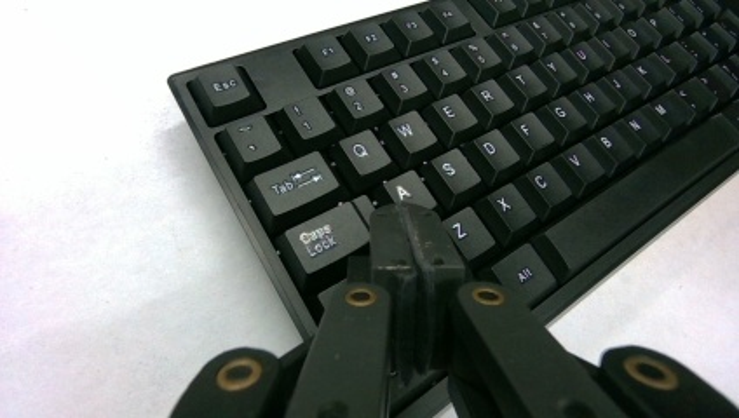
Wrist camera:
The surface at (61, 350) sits 9.9 cm from the camera.
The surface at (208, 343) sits 10.6 cm from the camera.
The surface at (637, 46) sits 17.1 cm from the camera.
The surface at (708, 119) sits 16.6 cm from the camera.
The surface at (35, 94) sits 13.0 cm from the camera.
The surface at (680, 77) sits 17.1 cm from the camera.
